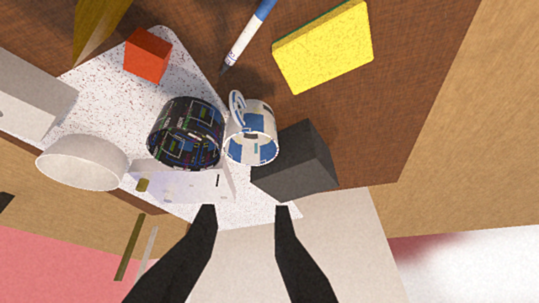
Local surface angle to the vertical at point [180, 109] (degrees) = 1
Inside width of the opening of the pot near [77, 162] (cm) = 12
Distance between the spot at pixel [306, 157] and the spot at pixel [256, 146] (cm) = 9
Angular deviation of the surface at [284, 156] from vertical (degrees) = 0
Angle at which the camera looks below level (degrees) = 39
